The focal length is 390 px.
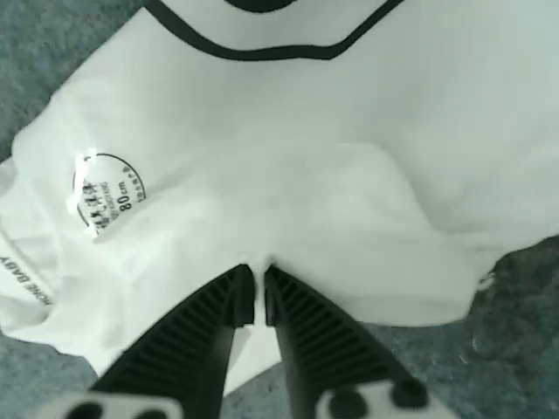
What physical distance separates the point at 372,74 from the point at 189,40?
5.7 centimetres

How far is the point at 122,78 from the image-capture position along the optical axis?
116 mm

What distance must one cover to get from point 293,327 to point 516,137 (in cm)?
9.6

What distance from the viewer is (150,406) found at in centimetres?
7.2

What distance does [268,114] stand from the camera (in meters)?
0.128

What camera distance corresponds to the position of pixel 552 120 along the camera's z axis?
0.126 metres

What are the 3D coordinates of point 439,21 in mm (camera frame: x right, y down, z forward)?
(49, -58, 121)

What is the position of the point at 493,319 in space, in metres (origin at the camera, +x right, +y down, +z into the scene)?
(0.087, 0.044, 0.160)

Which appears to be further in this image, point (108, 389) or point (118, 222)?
point (118, 222)

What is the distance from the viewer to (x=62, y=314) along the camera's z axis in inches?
5.38

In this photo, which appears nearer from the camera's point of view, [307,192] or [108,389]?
[108,389]

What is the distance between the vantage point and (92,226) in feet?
0.421

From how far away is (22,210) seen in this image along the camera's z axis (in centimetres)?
12.8

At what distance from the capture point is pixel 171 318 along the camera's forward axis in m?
0.100

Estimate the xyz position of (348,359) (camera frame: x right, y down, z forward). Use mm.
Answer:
(16, 33, 88)

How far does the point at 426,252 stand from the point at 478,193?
0.087 feet

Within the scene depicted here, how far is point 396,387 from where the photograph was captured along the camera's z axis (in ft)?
0.251

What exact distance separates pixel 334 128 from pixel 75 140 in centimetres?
8.0

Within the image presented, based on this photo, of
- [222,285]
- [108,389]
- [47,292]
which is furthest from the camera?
[47,292]

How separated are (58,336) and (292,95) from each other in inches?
4.63

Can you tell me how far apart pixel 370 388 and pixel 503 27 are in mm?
113

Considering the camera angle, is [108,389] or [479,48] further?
[479,48]

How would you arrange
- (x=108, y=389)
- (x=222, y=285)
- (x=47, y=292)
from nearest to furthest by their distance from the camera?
(x=108, y=389) < (x=222, y=285) < (x=47, y=292)
